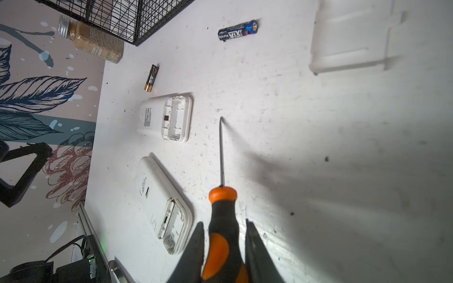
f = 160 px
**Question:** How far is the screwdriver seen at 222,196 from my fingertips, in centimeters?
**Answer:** 1.8 centimeters

